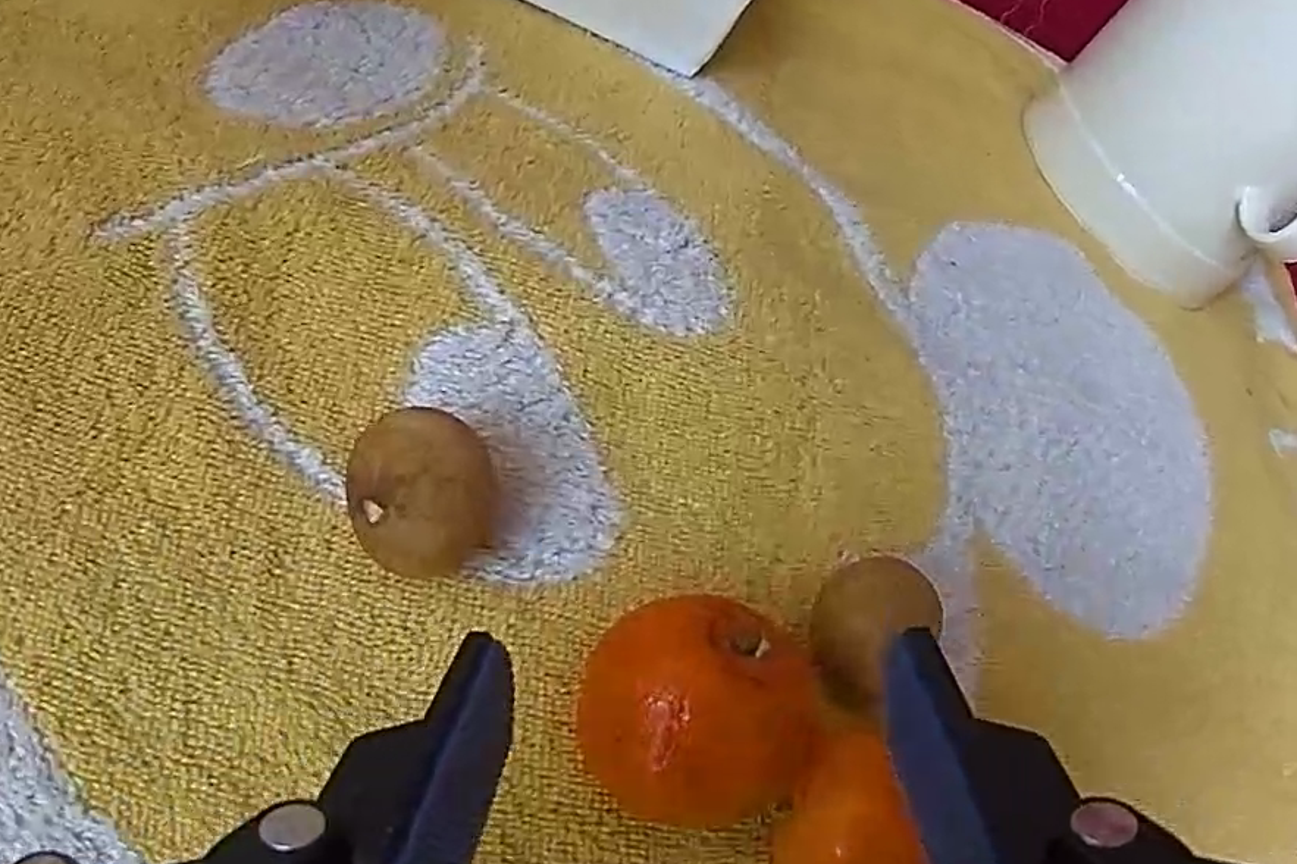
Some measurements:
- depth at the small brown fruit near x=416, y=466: 0.139 meters.
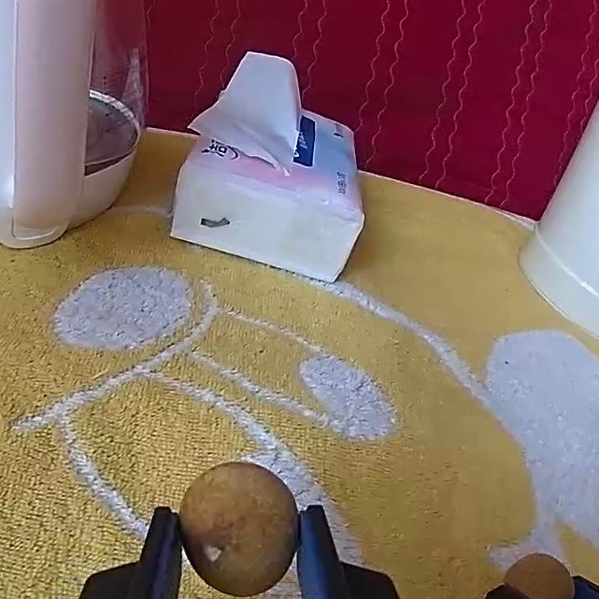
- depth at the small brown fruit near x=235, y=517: 0.110 meters.
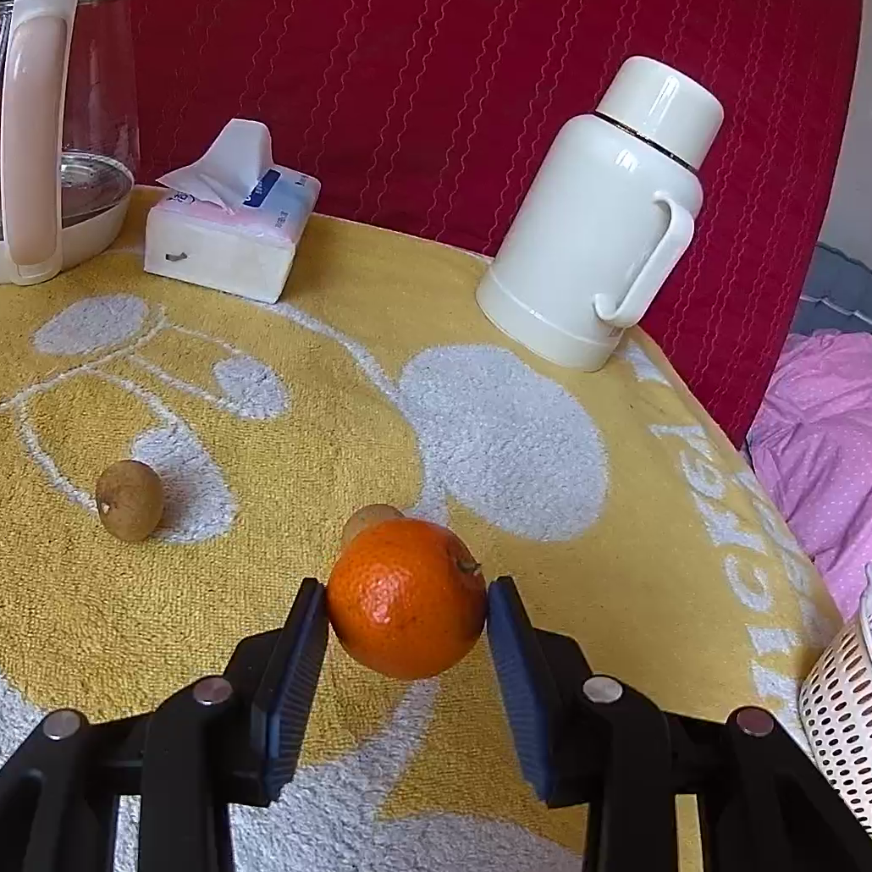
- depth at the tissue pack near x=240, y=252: 0.272 meters.
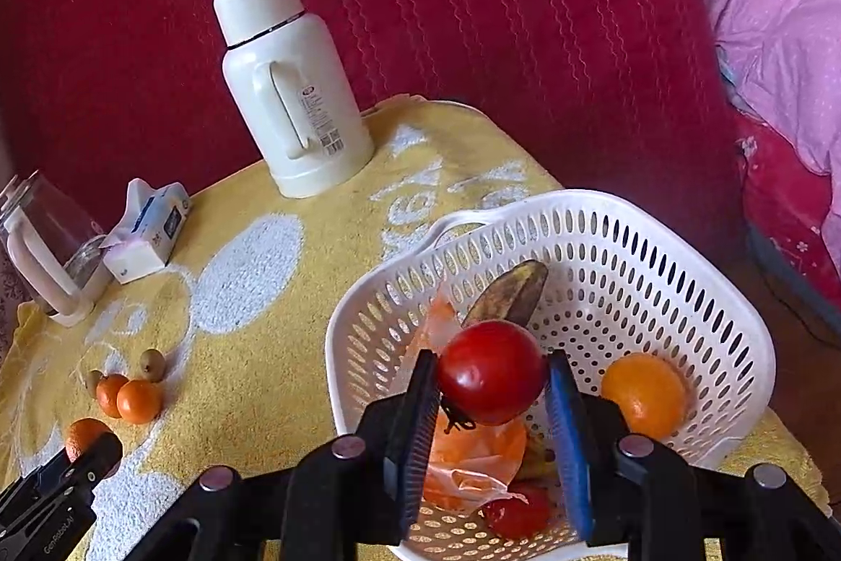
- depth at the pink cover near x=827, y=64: 0.667 meters.
